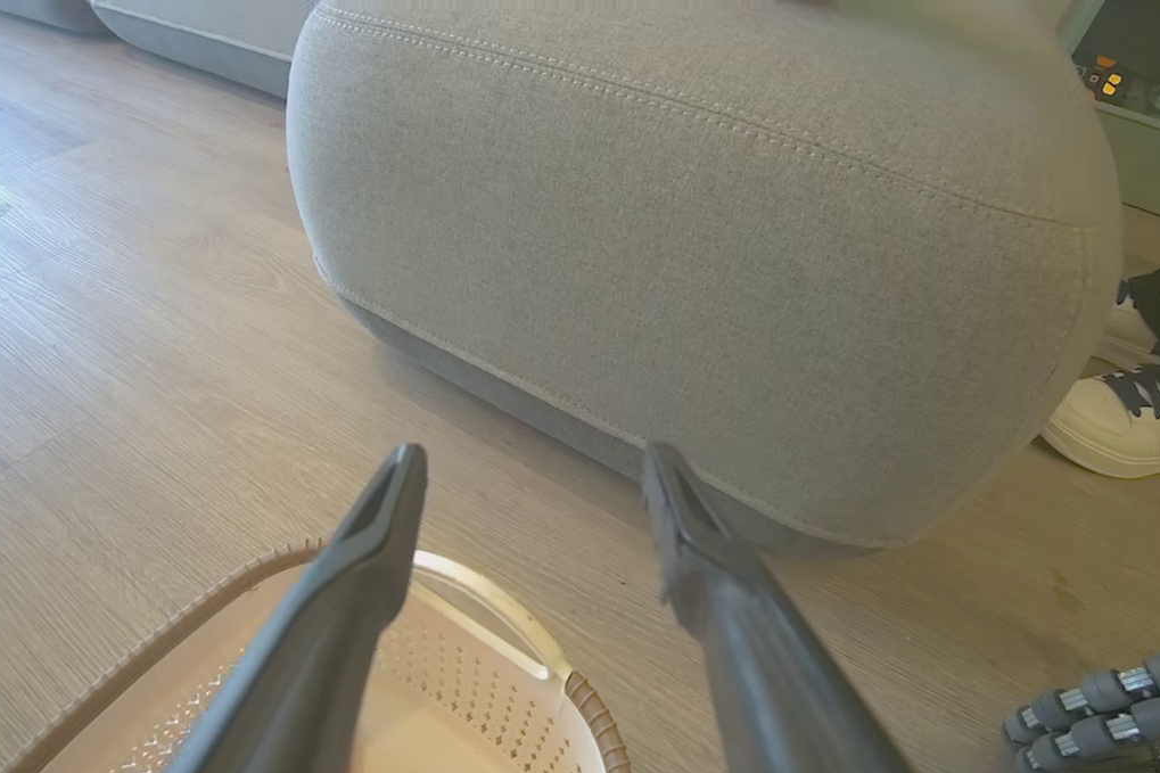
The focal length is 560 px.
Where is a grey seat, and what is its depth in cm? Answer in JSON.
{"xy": [715, 262], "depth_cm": 30.6}
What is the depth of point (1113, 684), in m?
0.289
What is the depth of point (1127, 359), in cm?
73.3
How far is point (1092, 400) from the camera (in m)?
0.610
